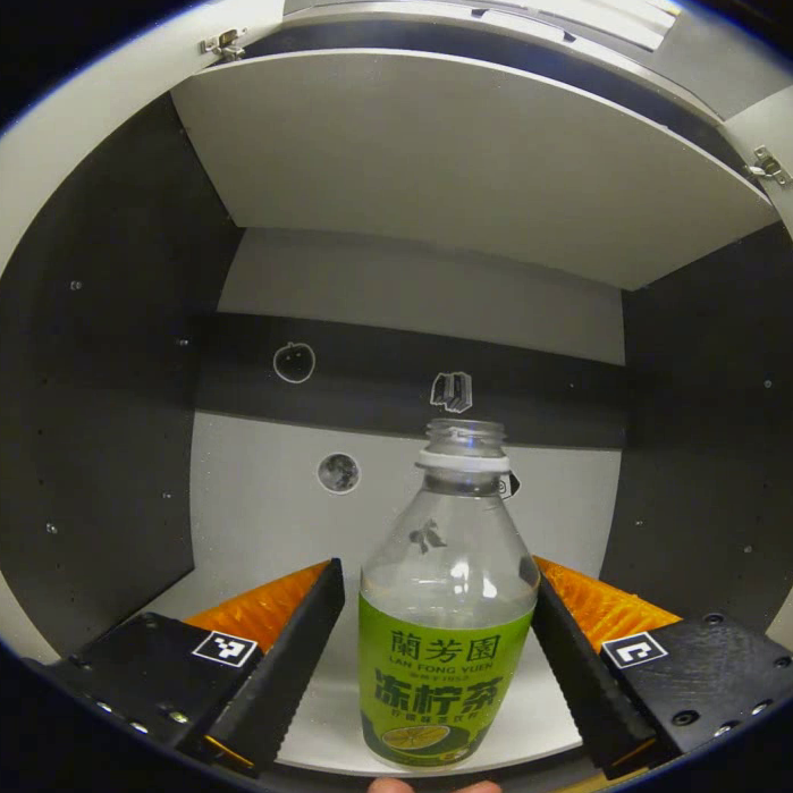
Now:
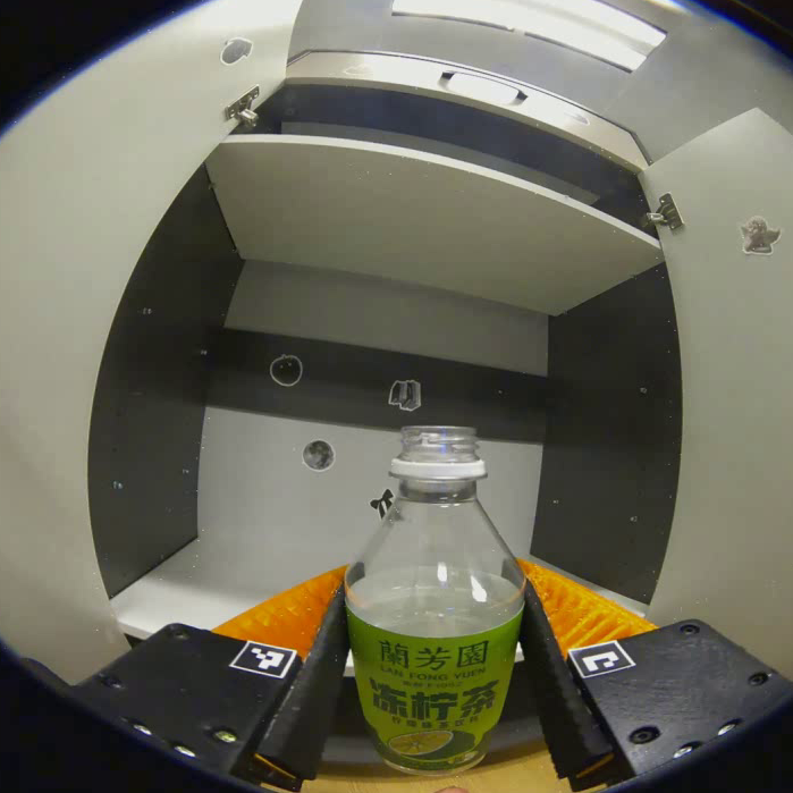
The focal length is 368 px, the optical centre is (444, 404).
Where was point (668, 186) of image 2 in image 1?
[759, 140]
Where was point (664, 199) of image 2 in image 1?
[760, 152]
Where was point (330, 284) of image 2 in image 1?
[350, 252]
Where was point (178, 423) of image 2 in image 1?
[160, 433]
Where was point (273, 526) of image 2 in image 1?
[285, 561]
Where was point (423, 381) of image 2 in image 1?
[474, 374]
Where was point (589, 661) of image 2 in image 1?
on the gripper
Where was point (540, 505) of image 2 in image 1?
[616, 525]
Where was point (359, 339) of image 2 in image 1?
[389, 320]
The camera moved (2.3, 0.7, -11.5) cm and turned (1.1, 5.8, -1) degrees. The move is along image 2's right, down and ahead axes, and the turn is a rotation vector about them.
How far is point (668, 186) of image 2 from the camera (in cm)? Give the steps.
Same point in image 1: (759, 140)
Lens distortion: too large to triangulate
Depth by eye ≈ 28.5 cm
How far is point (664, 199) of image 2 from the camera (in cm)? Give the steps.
Same point in image 1: (760, 152)
Lens distortion: too large to triangulate
Depth by eye ≈ 29.4 cm
